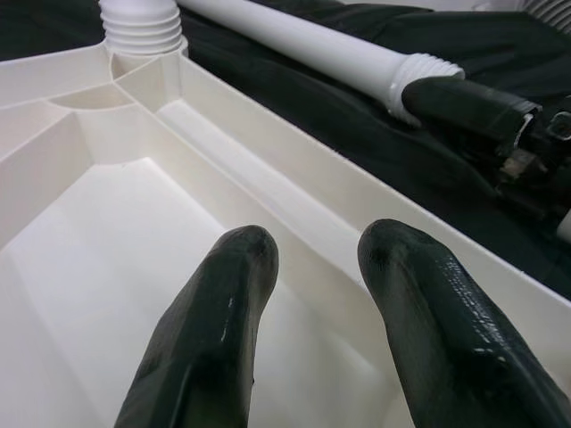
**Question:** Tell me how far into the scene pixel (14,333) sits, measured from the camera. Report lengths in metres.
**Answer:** 0.130 metres.

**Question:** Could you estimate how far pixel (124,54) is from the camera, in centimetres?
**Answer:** 23.2 centimetres.

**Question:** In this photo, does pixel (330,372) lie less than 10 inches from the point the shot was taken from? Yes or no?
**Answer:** Yes.

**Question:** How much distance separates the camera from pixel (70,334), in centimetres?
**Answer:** 13.3 centimetres.

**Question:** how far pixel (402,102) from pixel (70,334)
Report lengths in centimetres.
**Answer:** 19.0 centimetres.

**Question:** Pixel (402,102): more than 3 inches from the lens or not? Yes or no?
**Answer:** Yes.

